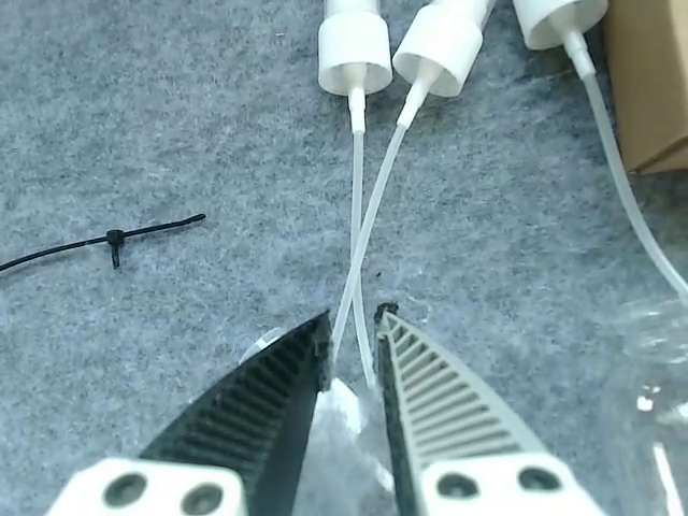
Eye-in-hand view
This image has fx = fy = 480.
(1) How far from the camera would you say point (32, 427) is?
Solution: 178mm
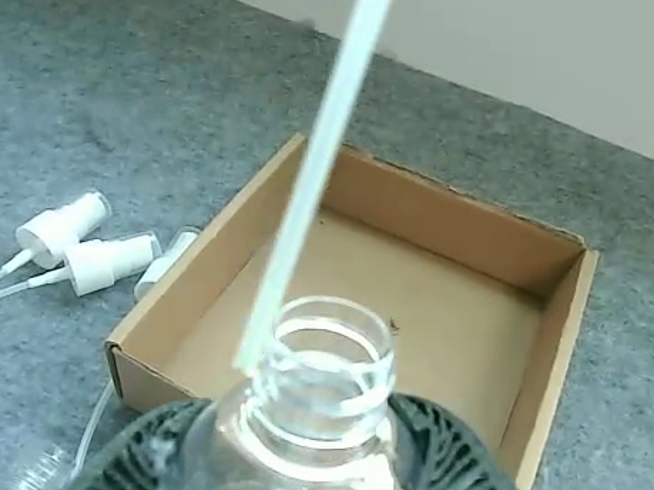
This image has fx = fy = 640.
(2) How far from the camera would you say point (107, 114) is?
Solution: 382mm
